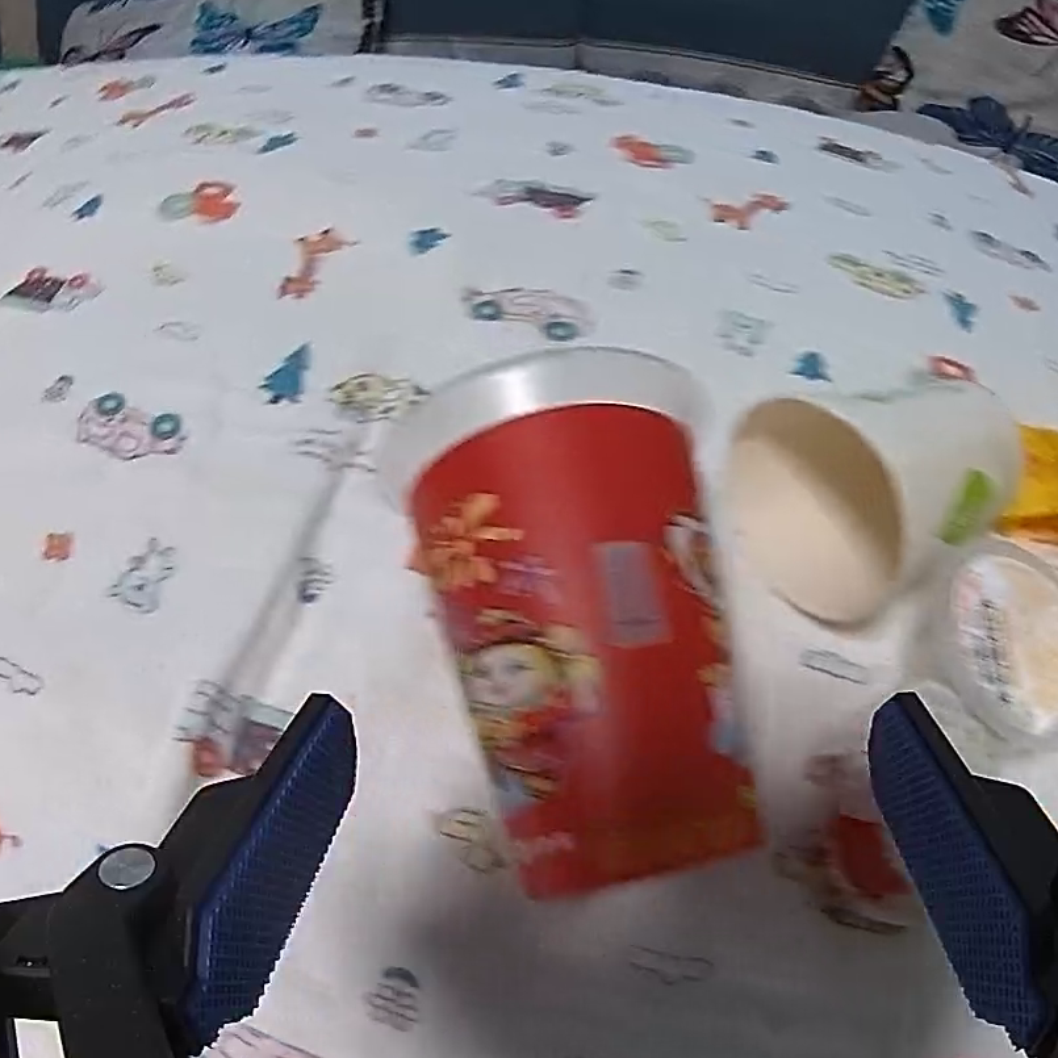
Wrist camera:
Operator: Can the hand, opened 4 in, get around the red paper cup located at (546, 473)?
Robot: yes
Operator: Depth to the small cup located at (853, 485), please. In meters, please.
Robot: 0.235 m
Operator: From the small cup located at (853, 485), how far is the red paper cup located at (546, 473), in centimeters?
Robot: 10.5 cm
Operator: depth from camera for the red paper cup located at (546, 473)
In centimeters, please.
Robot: 17.8 cm
